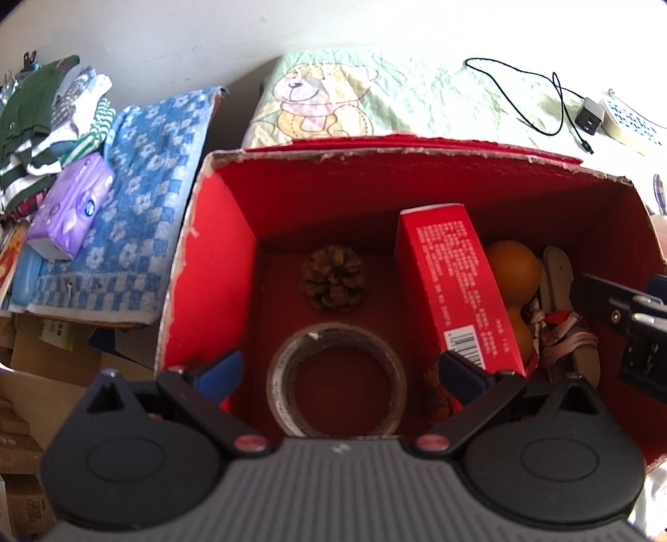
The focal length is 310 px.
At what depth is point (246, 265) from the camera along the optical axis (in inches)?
9.12

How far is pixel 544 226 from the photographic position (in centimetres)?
20.6

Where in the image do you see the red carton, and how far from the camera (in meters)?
[455,292], 0.170 meters

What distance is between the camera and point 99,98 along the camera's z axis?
0.420 m

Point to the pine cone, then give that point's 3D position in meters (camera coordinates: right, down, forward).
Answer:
[334,277], at (-0.003, 0.003, 0.231)

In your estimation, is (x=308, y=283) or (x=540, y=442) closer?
(x=540, y=442)

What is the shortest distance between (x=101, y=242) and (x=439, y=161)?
17.62 inches

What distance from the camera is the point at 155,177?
15.34 inches

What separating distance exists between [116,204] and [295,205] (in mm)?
359

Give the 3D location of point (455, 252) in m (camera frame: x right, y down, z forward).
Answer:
(0.071, -0.014, 0.180)

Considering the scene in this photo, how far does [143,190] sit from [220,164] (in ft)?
1.003

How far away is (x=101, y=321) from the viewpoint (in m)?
0.309

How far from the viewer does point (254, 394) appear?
23.2cm

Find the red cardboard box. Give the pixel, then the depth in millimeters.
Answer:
(209,267), 175 millimeters

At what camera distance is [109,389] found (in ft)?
0.235

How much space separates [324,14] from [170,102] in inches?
13.76

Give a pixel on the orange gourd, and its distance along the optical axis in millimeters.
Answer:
[511, 271], 202 millimeters

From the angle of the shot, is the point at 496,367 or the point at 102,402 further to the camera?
the point at 496,367

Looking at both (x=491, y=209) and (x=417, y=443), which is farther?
(x=491, y=209)

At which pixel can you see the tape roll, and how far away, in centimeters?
[338,377], 23.4 centimeters

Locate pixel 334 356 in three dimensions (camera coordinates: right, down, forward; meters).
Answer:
(-0.003, 0.065, 0.240)

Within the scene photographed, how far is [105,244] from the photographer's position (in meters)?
0.351
